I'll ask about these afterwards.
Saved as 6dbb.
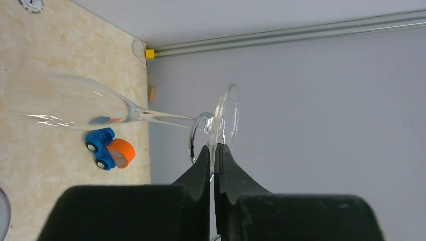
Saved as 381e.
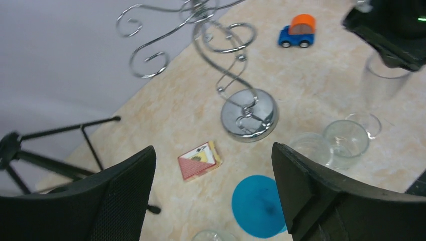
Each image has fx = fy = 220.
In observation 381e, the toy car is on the right.
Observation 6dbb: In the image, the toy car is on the left.
